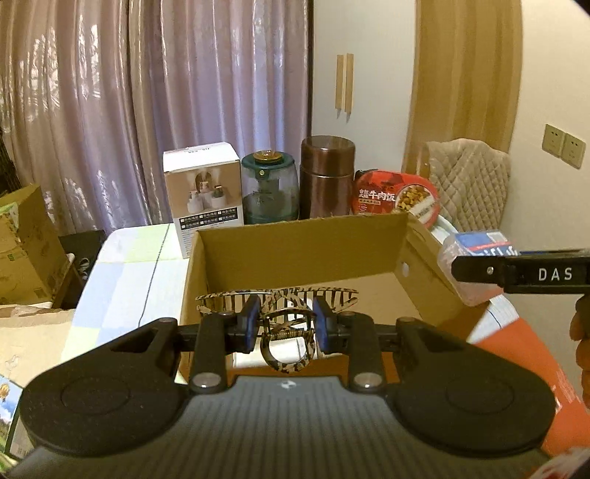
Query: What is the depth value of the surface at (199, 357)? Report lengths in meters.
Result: The depth is 0.070 m.
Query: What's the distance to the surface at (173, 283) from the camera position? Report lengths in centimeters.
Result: Approximately 45.0 cm.
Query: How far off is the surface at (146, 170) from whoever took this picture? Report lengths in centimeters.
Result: Looks like 121.7 cm.
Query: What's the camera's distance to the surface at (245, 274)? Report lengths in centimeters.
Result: The surface at (245, 274) sits about 41.8 cm away.
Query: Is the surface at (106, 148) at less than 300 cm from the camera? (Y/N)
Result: Y
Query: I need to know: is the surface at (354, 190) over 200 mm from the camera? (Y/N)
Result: Y
